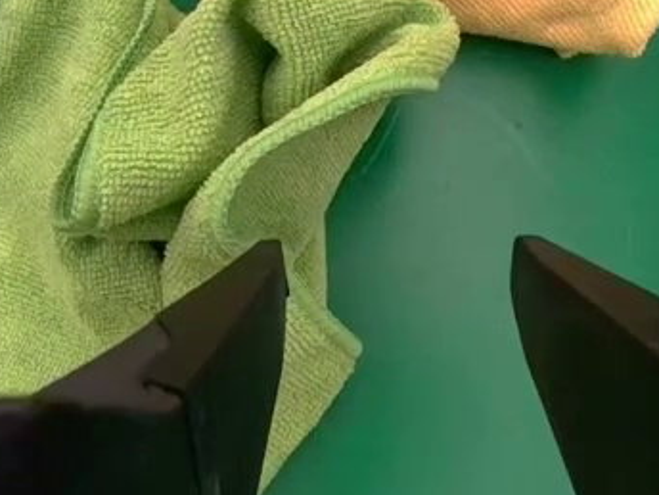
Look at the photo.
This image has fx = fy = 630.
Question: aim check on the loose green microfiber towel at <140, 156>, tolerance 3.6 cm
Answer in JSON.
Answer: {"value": false}

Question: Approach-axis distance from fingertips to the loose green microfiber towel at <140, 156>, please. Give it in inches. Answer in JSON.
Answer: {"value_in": 2.0}

